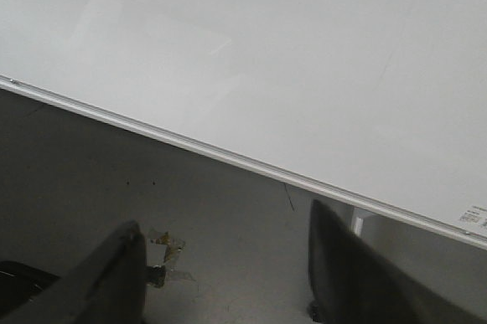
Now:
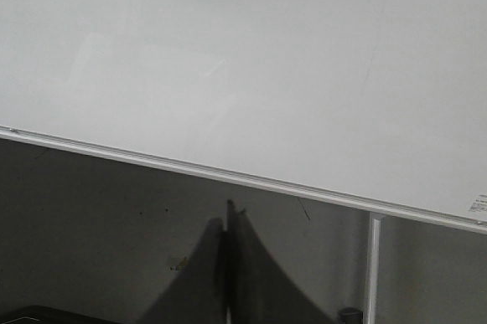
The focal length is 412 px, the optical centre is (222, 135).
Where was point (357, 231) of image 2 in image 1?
hidden
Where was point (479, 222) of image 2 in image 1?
[467, 232]
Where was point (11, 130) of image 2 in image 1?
[11, 81]
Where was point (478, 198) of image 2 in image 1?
[470, 209]
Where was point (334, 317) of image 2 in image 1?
[305, 308]
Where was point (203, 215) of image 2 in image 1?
[189, 193]
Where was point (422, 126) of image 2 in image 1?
[425, 129]
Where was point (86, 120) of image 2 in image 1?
[88, 80]
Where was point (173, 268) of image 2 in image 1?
[154, 241]
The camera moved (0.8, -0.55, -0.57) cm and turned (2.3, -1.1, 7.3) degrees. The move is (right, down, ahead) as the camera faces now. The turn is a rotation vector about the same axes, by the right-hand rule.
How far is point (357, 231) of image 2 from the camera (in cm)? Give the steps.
Same point in image 1: hidden, so can't triangulate
Depth by eye ≈ 114.3 cm
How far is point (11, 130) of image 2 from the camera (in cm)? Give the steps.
Same point in image 1: (11, 81)
Lens distortion: small
With the camera's turn undone = (11, 81) rotated by (-2.3, 1.1, -7.3) degrees = (17, 124)
Parallax in x = 17 - 11 = 6 px, too small to triangulate
Depth by eye ≈ 46.7 cm
